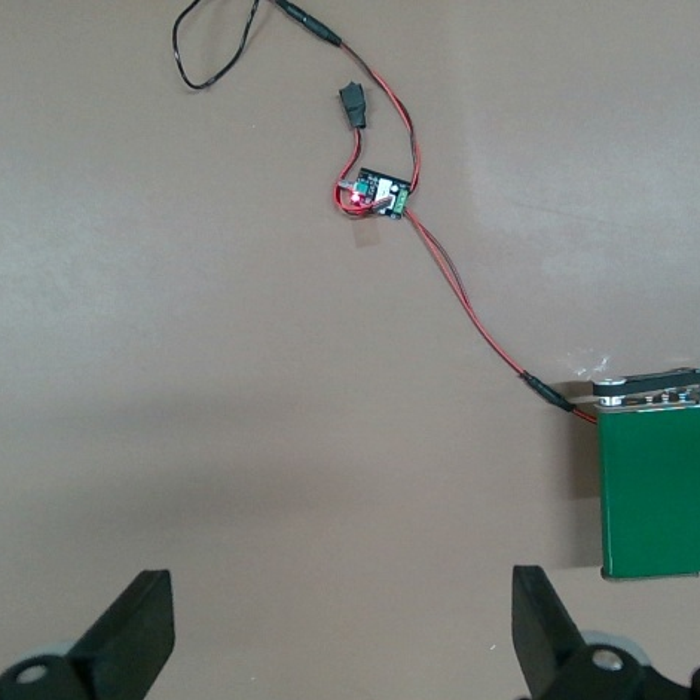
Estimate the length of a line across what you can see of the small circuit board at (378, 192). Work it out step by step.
True size ≈ 4.9 cm
Edges: (354, 185), (405, 201)
Apparent size = √((405 - 354)² + (201 - 185)²) = 53 px
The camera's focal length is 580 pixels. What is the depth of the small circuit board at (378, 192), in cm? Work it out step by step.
Depth = focal length · true size / apparent size = 580 · 4.9 / 53 = 53.6 cm
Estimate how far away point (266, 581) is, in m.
0.580
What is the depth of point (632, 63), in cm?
52.1
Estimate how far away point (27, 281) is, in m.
0.549
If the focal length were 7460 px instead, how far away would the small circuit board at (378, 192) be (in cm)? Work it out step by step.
Depth = focal length · true size / apparent size = 7460 · 4.9 / 53 = 689.7 cm
